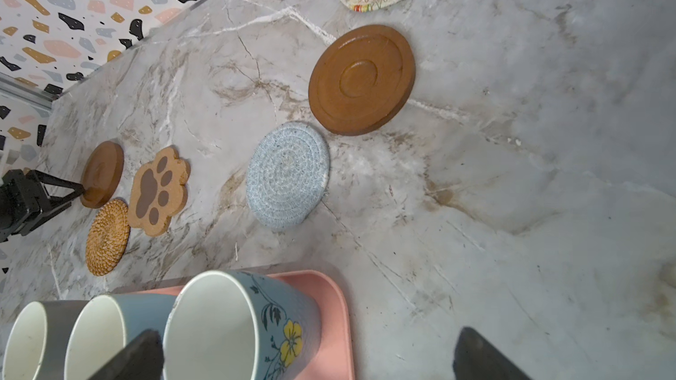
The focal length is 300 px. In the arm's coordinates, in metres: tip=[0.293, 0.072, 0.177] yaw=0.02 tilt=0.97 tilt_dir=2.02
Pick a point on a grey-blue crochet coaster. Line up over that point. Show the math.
Grey-blue crochet coaster: at (289, 165)
Going straight down, the gripper lands at: (417, 319)
Error right in the image: about -0.107 m
Error up in the image: about 0.135 m
Image right, in the arm's axes = (cos(yaw), sin(yaw)) = (cos(0.02), sin(0.02)) = (1.000, 0.020)
Image up, in the arm's axes = (-sin(yaw), cos(yaw)) = (-0.020, 1.000)
Move = error right * image right + error up * image up = -0.107 * (1.000, 0.020) + 0.135 * (-0.020, 1.000) = (-0.110, 0.133) m
New position = tip + move = (0.293, 0.072) + (-0.110, 0.133) = (0.183, 0.205) m
Length of the move = sqrt((-0.110)^2 + 0.133^2) = 0.173 m
Lined up before the move (within 0.02 m)? 0.173 >= 0.02, so no
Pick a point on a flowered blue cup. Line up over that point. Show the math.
Flowered blue cup: at (241, 340)
Going straight down, the gripper lands at: (417, 319)
Error right in the image: about -0.126 m
Error up in the image: about -0.014 m
Image right, in the arm's axes = (cos(yaw), sin(yaw)) = (cos(0.02), sin(0.02)) = (1.000, 0.020)
Image up, in the arm's axes = (-sin(yaw), cos(yaw)) = (-0.020, 1.000)
Move = error right * image right + error up * image up = -0.126 * (1.000, 0.020) + (-0.014) * (-0.020, 1.000) = (-0.126, -0.017) m
New position = tip + move = (0.293, 0.072) + (-0.126, -0.017) = (0.167, 0.055) m
Length of the move = sqrt((-0.126)^2 + (-0.017)^2) = 0.127 m
Lined up before the move (within 0.02 m)? 0.127 >= 0.02, so no
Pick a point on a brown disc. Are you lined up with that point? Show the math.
Brown disc: at (364, 73)
Going straight down, the gripper lands at: (417, 319)
Error right in the image: about -0.020 m
Error up in the image: about 0.208 m
Image right, in the arm's axes = (cos(yaw), sin(yaw)) = (cos(0.02), sin(0.02)) = (1.000, 0.020)
Image up, in the arm's axes = (-sin(yaw), cos(yaw)) = (-0.020, 1.000)
Move = error right * image right + error up * image up = -0.020 * (1.000, 0.020) + 0.208 * (-0.020, 1.000) = (-0.024, 0.208) m
New position = tip + move = (0.293, 0.072) + (-0.024, 0.208) = (0.269, 0.280) m
Length of the move = sqrt((-0.024)^2 + 0.208^2) = 0.209 m
Lined up (within 0.02 m)? 0.209 >= 0.02, so no
